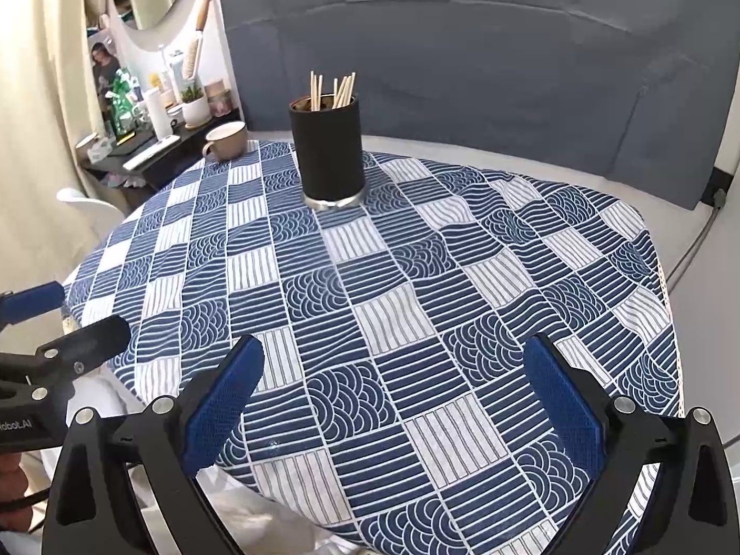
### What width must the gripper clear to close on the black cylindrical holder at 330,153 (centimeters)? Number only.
10.1

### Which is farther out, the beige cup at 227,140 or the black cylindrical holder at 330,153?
beige cup

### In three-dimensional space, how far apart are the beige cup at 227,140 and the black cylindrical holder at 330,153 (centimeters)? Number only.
35.4

